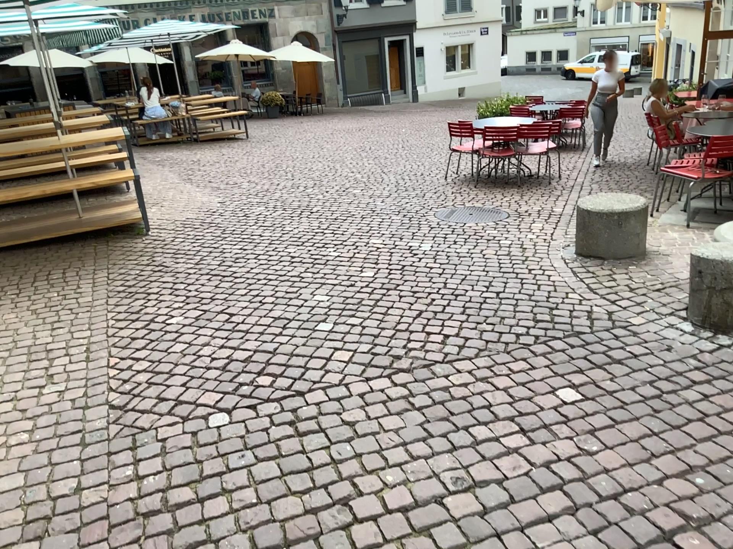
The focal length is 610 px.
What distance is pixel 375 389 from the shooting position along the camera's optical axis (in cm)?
283

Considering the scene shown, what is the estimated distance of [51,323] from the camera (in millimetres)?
3816

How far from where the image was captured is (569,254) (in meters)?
4.68

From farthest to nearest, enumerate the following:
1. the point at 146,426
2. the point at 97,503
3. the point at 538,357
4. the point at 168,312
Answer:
the point at 168,312 → the point at 538,357 → the point at 146,426 → the point at 97,503

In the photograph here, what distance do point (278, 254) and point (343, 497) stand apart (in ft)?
10.0

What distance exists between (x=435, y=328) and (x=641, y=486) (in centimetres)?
151

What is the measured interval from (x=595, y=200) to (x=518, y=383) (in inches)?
91.0

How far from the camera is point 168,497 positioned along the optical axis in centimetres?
218

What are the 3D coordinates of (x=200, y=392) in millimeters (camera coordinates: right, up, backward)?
(-760, -557, -2889)

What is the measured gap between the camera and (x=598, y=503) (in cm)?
202

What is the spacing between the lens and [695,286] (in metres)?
3.23

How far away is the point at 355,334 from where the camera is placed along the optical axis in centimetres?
340

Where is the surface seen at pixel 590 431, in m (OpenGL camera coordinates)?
(0.91, -0.62, -2.41)

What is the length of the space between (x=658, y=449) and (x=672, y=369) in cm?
71

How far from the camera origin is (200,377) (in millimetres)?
3023

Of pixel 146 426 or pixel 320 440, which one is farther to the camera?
pixel 146 426

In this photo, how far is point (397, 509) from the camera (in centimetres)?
205

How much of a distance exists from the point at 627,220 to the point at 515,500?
2965 millimetres

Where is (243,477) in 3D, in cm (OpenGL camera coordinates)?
(-43, -76, -226)

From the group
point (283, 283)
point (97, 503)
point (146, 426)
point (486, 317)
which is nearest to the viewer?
point (97, 503)

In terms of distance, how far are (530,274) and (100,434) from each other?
2930 millimetres

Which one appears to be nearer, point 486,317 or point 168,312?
point 486,317
